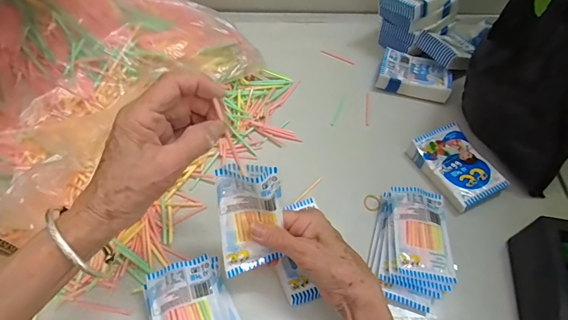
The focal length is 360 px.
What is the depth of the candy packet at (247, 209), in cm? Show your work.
Opposite edges: (234, 163), (244, 272)
Actual size ≈ 10.1 cm
Size in the image = √((244 − 234)² + (272 − 163)²) = 109 px
Depth = focal length × actual size / size in the image = 360 × 10.1 / 109 = 33.4 cm
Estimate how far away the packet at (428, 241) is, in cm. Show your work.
Opposite edges: (417, 187), (429, 279)
Actual size ≈ 10.2 cm
Size in the image = √((429 − 417)² + (279 − 187)²) = 93 px
Depth = focal length × actual size / size in the image = 360 × 10.2 / 93 = 39.5 cm
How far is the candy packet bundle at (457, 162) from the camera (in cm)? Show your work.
Opposite edges: (426, 132), (486, 199)
Actual size ≈ 11.4 cm
Size in the image = √((486 − 426)² + (199 − 132)²) = 90 px
Depth = focal length × actual size / size in the image = 360 × 11.4 / 90 = 45.6 cm
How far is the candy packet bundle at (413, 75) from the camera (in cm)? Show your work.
Opposite edges: (379, 67), (451, 87)
Actual size ≈ 11.5 cm
Size in the image = √((451 − 379)² + (87 − 67)²) = 75 px
Depth = focal length × actual size / size in the image = 360 × 11.5 / 75 = 55.2 cm
